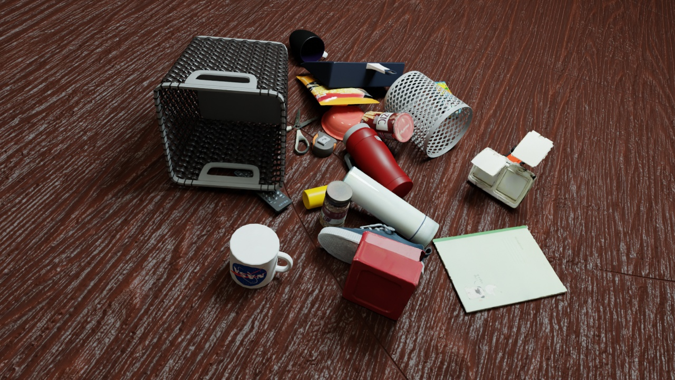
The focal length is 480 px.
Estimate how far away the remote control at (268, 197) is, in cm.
108.8
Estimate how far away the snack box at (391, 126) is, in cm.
121.8
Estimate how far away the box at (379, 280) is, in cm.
91.5
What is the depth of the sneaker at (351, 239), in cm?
100.2
